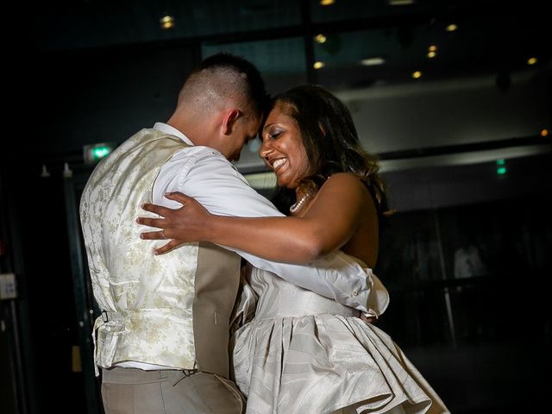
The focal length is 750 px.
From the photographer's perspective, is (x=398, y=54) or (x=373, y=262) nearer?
(x=373, y=262)

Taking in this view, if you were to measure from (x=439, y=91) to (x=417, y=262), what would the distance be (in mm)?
1040

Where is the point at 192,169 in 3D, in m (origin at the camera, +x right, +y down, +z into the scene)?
(-0.20, -0.09, 1.83)

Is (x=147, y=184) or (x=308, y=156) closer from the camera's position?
(x=147, y=184)

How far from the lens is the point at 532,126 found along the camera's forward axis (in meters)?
4.54

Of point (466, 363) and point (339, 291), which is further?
point (466, 363)

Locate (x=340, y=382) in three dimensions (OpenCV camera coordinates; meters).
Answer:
(0.16, 0.43, 1.84)

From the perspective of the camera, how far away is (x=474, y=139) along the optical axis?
451 centimetres

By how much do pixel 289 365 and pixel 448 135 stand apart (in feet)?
9.57

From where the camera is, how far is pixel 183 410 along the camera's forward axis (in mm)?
1800

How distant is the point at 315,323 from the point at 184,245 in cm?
44

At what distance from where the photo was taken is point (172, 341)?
177 cm

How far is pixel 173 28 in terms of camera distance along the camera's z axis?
4648 millimetres

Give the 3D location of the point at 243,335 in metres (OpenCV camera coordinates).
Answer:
(-0.09, 0.35, 2.05)

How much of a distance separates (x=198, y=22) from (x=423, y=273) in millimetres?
2058

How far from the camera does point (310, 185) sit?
2.31 meters

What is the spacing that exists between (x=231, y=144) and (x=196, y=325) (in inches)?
25.3

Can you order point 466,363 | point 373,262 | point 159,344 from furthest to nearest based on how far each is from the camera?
point 466,363, point 373,262, point 159,344

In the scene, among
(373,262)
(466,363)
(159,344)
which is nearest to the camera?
(159,344)

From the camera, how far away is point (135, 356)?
70.1 inches

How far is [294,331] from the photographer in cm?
199

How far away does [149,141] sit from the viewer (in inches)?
77.6

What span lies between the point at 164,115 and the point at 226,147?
247 cm
